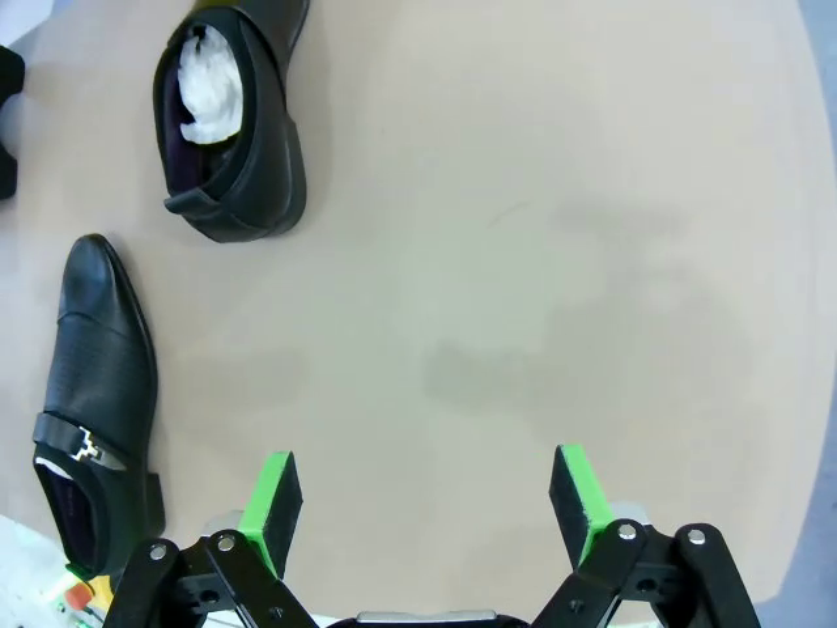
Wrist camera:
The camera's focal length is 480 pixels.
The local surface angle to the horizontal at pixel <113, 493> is 78 deg.
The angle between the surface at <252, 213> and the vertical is 11 deg.
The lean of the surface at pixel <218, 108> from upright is 56 deg.
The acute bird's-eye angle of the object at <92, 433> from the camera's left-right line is 87 deg.
